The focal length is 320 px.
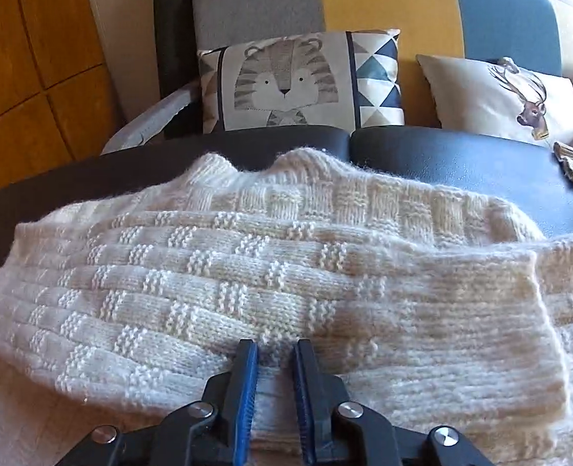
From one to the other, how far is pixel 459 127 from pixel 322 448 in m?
0.726

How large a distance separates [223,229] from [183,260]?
2.5 cm

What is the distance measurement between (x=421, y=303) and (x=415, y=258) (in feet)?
0.074

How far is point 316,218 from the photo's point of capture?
0.174m

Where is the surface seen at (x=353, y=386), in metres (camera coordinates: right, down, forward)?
(0.024, 0.053, 0.098)

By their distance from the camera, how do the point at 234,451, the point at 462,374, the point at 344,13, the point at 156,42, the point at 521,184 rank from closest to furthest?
the point at 234,451
the point at 462,374
the point at 521,184
the point at 344,13
the point at 156,42

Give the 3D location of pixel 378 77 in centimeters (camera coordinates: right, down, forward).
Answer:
(21.4, -36.5, 64.4)

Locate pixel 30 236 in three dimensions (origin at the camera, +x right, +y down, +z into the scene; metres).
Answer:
(-0.220, -0.003, 0.203)

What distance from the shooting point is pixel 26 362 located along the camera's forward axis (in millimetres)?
110

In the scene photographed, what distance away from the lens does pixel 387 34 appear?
0.633 metres

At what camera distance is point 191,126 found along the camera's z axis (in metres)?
0.870

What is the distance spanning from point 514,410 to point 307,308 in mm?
92

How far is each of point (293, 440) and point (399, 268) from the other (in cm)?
8.0

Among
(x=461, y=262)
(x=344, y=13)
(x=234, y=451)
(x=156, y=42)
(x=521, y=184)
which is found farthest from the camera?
(x=156, y=42)

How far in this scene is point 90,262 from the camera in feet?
0.502

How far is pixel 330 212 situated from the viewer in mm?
177

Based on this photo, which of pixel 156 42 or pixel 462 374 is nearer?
pixel 462 374

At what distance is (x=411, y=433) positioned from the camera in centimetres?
6.5

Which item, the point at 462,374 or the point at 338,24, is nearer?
the point at 462,374

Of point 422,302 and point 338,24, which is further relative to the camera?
point 338,24

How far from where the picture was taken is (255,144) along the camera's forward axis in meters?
0.331

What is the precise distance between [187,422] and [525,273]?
0.139 metres

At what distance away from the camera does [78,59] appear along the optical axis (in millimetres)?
875
